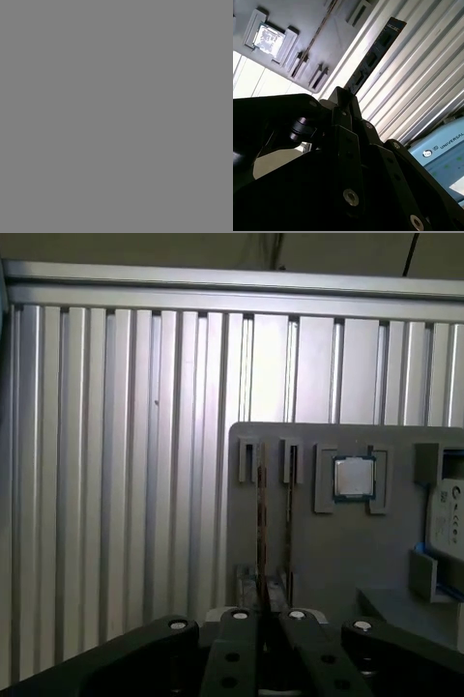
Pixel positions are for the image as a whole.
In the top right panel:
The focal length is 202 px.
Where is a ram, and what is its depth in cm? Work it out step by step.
Pixel: (377, 50)
Edge pixels: (349, 90), (398, 20)
Size in the image = √((398 − 349)² + (90 − 20)²) = 85 px
Physical size ≈ 6.0 cm
Distance = focal length × physical size / size in the image = 202 × 6.0 / 85 = 14.3 cm
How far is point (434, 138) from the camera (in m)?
0.350
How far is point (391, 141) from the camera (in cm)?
11.8
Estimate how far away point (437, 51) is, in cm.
31.0
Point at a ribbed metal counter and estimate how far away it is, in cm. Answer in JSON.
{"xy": [435, 62], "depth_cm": 31.9}
